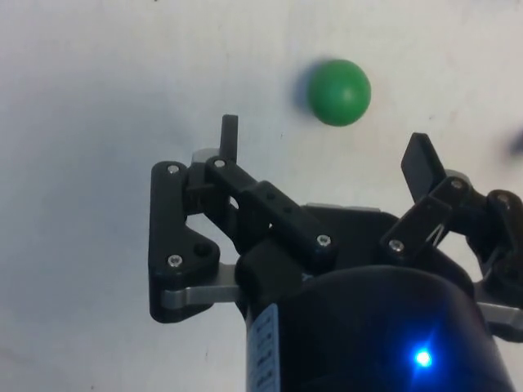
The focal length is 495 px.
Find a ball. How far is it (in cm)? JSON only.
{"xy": [339, 92], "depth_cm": 32.2}
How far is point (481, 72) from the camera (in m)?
0.361
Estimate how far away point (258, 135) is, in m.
0.377
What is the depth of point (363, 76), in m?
0.329
